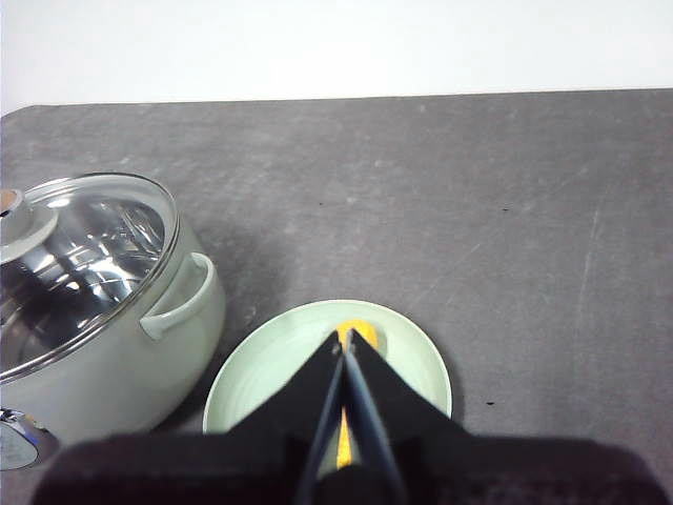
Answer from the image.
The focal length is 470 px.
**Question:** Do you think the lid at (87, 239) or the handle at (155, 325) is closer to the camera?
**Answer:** Should be the handle.

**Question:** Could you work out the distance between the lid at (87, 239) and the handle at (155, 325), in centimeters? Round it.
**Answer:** Close to 19cm.

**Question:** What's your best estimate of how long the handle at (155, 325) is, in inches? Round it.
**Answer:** I make the handle at (155, 325) about 3in.

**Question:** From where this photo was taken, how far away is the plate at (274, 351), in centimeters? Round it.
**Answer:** That's 44cm.

